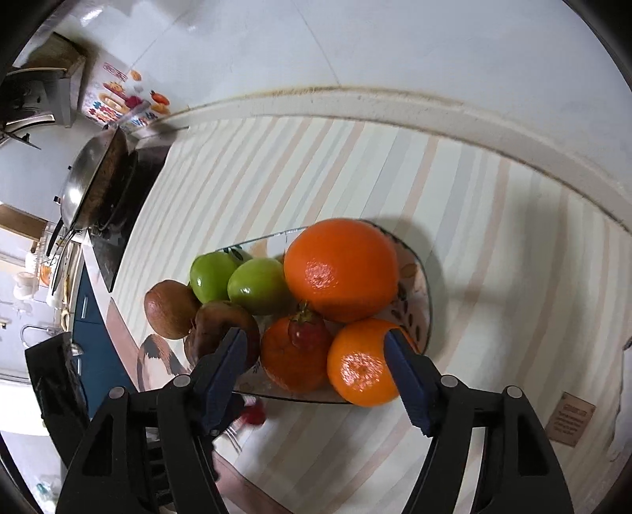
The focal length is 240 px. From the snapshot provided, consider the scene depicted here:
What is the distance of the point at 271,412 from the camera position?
231mm

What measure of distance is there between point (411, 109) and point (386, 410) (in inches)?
12.14

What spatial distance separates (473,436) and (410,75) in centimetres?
35.3

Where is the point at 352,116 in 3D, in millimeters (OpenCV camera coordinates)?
(50, -198, 270)

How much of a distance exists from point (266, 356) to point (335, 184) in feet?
0.636

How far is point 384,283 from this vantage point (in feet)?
0.509

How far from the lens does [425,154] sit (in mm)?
227

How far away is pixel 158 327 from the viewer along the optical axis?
0.714 feet

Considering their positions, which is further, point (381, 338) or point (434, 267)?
point (434, 267)

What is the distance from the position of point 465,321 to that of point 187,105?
2.031ft

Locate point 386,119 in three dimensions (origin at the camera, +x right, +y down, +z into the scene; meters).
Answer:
(0.088, -0.181, 0.247)

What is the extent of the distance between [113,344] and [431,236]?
25.97 inches

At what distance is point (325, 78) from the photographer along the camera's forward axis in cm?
23.2

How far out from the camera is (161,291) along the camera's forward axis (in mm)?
217

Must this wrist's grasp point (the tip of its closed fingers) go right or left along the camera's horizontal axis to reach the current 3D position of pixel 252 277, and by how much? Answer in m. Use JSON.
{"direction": "left", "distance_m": 0.055}

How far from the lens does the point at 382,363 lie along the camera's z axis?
0.454 ft

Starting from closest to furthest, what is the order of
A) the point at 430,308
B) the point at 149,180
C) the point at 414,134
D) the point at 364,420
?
the point at 430,308 → the point at 364,420 → the point at 414,134 → the point at 149,180

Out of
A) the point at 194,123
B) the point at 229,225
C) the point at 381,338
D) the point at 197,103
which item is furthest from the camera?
the point at 194,123

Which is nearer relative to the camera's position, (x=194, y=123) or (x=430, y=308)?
(x=430, y=308)

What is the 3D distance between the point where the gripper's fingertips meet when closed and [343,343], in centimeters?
3.4

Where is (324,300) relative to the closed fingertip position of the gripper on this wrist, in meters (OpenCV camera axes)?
(0.005, -0.016, 0.028)

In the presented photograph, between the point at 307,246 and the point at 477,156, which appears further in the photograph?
the point at 477,156

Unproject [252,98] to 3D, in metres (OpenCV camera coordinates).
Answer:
(-0.099, -0.271, 0.312)

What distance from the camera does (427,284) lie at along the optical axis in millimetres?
174

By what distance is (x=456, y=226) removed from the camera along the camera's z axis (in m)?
0.200

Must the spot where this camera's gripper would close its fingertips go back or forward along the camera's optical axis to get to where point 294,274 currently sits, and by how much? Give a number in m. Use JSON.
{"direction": "forward", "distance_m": 0.040}

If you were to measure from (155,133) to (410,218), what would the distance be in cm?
81.4
